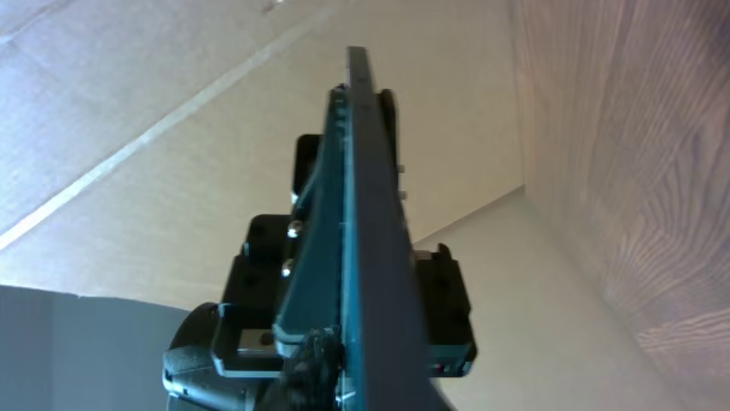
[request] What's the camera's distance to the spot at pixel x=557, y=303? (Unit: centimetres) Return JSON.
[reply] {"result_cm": 87.4}
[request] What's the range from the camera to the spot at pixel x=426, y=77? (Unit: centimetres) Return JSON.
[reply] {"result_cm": 52.2}
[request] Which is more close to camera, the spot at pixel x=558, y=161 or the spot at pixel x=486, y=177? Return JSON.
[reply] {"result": "spot at pixel x=558, y=161"}
